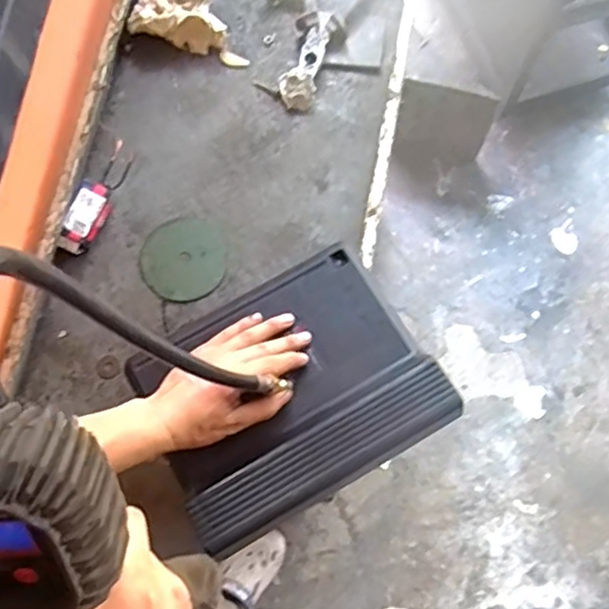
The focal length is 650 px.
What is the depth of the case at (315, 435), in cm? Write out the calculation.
Endpoints: (188, 515), (441, 368)
True size ≈ 26.4 cm
Apparent size = √((441 - 188)² + (515 - 368)²) = 293 px
Depth = focal length · true size / apparent size = 650 · 26.4 / 293 = 58.6 cm
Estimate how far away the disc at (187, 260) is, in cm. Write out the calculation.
Endpoints: (138, 259), (226, 259)
True size ≈ 9.7 cm
Apparent size = 226 - 138 = 88 px
Depth = focal length · true size / apparent size = 650 · 9.7 / 88 = 71.6 cm
